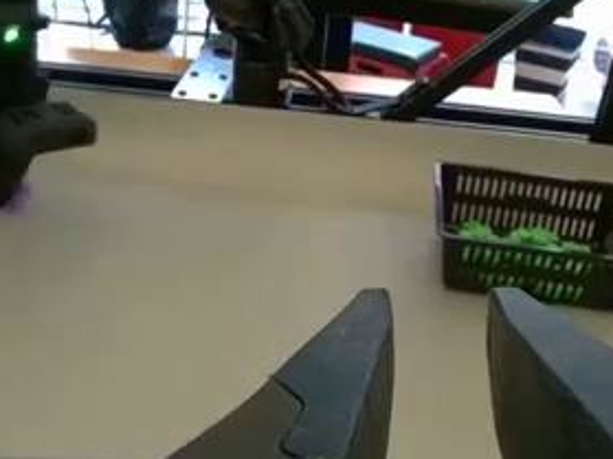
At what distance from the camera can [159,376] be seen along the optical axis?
418 millimetres

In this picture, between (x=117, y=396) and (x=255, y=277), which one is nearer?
(x=117, y=396)

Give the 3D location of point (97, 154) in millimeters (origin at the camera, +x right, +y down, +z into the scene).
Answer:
(-181, -66, 631)

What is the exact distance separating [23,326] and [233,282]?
0.135 metres

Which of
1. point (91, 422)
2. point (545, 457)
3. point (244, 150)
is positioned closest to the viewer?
point (545, 457)

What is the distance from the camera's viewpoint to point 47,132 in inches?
17.94

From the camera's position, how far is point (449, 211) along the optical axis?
578 millimetres

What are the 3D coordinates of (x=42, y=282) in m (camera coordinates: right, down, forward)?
(-0.173, 0.034, 0.481)

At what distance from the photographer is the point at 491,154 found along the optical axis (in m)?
0.671

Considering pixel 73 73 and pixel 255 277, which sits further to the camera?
pixel 73 73

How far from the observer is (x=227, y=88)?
72.5 centimetres

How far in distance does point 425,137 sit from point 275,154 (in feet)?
0.479

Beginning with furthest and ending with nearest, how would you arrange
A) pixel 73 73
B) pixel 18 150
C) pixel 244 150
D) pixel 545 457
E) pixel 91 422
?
pixel 73 73
pixel 244 150
pixel 18 150
pixel 91 422
pixel 545 457

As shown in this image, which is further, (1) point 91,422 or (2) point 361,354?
(1) point 91,422

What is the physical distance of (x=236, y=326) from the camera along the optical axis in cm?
46.0

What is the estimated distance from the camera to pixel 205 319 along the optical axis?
46.2 cm

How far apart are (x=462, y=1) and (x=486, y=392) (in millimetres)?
687

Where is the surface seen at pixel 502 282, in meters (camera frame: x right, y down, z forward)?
(0.140, 0.037, 0.503)

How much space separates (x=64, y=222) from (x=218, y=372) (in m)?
0.194

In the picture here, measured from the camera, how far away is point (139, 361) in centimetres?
42.7

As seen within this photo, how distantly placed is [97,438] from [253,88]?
415mm

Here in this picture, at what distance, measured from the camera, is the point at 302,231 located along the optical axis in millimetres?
557
